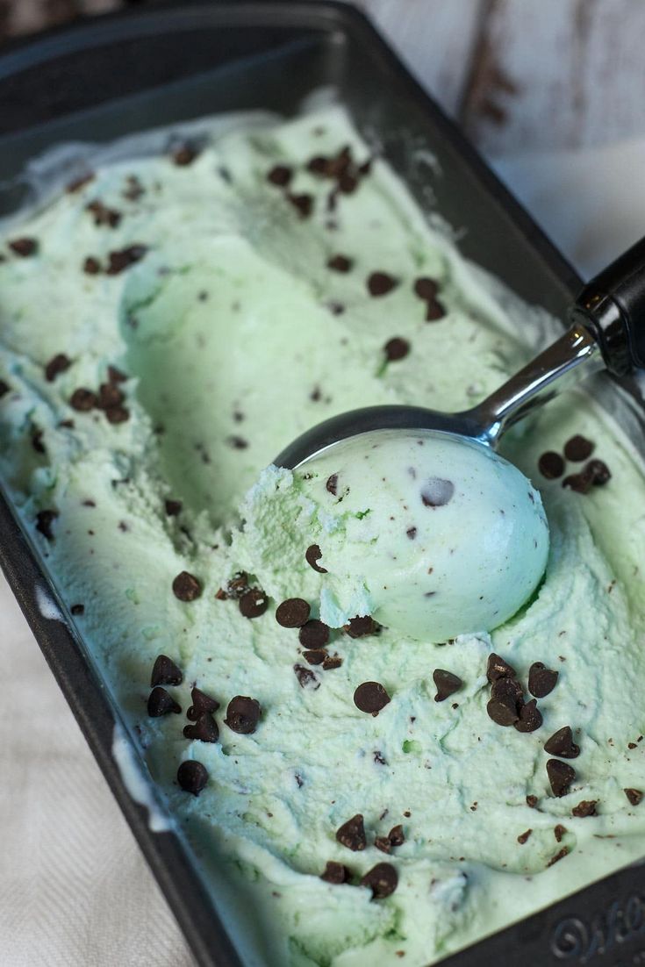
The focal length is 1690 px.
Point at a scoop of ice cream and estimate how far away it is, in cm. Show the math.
Pixel: (424, 533)
Edges: (296, 481), (543, 568)
Apparent size = √((543 - 296)² + (568 - 481)²) = 262 px
Physical size ≈ 5.8 cm
Depth = focal length × physical size / apparent size = 1690 × 5.8 / 262 = 37.4 cm
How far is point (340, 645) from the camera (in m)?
0.385
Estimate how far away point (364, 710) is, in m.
0.371
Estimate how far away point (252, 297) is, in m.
0.456
